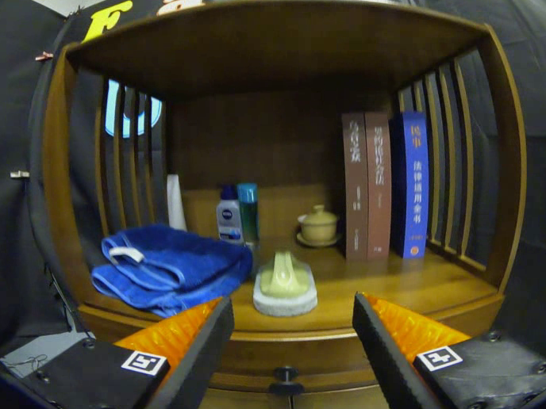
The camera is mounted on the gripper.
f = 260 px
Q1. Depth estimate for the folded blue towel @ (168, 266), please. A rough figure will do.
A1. 27 centimetres

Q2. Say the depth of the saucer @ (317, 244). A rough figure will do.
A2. 47 centimetres

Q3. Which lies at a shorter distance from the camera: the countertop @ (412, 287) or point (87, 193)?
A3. The countertop @ (412, 287)

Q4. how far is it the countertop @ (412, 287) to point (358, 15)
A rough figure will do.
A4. 37 centimetres

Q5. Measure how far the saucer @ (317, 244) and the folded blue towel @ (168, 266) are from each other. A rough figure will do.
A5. 28 centimetres

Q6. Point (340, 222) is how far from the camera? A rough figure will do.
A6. 47 centimetres

